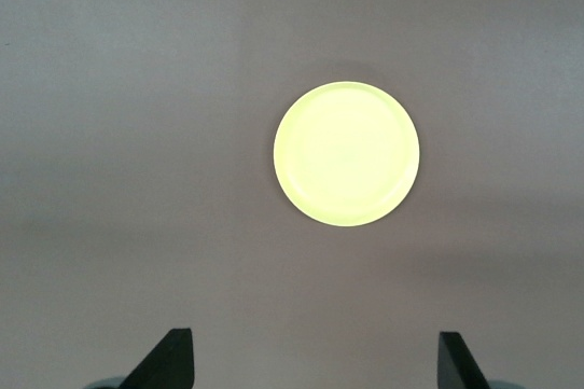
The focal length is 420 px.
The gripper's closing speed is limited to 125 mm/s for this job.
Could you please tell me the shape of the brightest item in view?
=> Round, like a circle
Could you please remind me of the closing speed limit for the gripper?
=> 125 mm/s
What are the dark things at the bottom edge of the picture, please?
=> They are the tips of the gripper's two fingers.
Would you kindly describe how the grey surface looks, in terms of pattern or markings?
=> It is mostly plain, with soft, darker smudgy bands across it.
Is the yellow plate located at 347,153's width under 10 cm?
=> No
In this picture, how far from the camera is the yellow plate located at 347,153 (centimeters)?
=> 54.3
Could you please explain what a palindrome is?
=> A palindrome is a word or phrase that reads the same forwards and backwards, such as "level".
